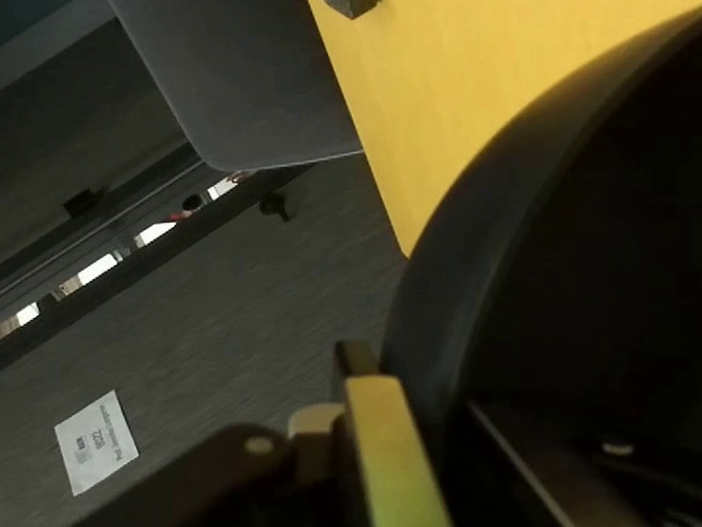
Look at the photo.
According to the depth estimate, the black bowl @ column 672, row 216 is 20 cm from the camera.
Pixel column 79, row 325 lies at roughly 259 cm from the camera.
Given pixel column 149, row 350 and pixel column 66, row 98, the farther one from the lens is pixel column 66, row 98.
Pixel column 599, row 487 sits 11 cm from the camera.
